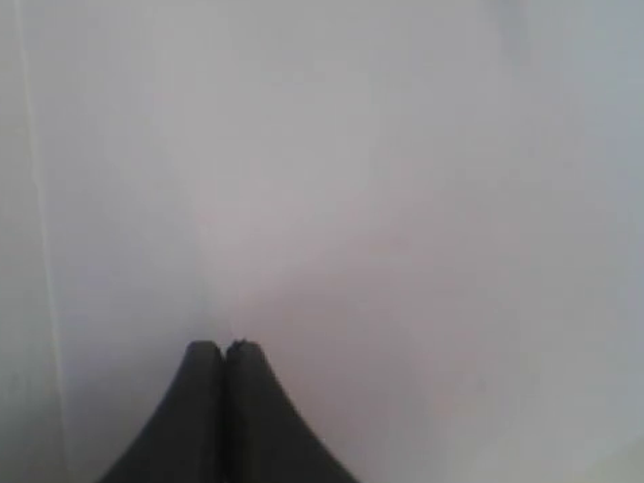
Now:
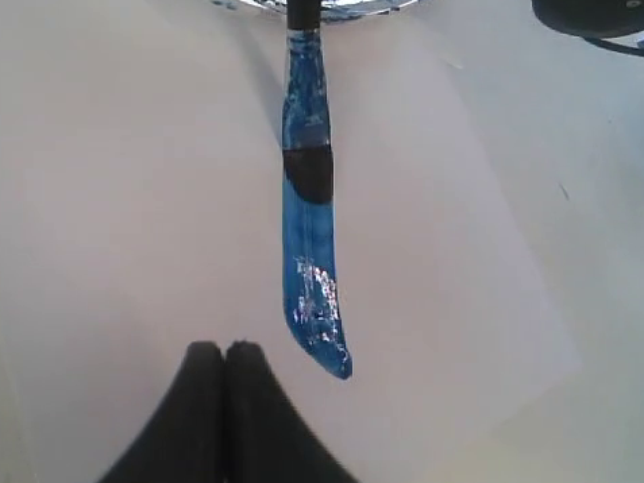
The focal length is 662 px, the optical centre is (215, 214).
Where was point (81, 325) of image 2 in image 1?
[159, 266]
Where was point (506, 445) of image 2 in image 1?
[627, 478]
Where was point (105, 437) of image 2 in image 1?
hidden
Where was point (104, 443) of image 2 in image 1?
hidden
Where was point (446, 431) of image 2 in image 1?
[568, 455]
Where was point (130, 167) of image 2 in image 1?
[253, 53]
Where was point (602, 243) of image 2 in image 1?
out of view
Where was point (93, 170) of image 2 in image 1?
[206, 48]
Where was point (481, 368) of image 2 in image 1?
[618, 381]
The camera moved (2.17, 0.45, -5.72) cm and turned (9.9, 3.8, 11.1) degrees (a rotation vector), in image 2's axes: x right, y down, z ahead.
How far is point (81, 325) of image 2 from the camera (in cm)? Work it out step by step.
Same point in image 1: (159, 266)
Lens distortion: small
Without the rotation = (159, 266) rotated by (-9.9, -3.8, -11.1) degrees = (135, 399)
Disparity in y = 399 - 325 = 74 px
Pixels from centre = 399 - 214 = 185 px
Depth = (focal length * move down - pixels from centre * move ahead) / disparity = (662 * 0.45 - 185 * (-5.72)) / 74 = (297.9 - (-1058.2)) / 74 = 1356.1 / 74 = 18.3 cm
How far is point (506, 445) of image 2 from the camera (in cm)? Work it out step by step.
Same point in image 1: (627, 478)
Lens distortion: small
Without the rotation = (627, 478) rotated by (-9.9, -3.8, -11.1) degrees = (652, 519)
Disparity in x = 652 - 506 = 146 px
Pixels from centre = 652 - 215 = 437 px
Depth = (focal length * move right - pixels from centre * move ahead) / disparity = (662 * 2.17 - 437 * (-5.72)) / 146 = (1436.54 - (-2499.64)) / 146 = 3936.18 / 146 = 27.0 cm
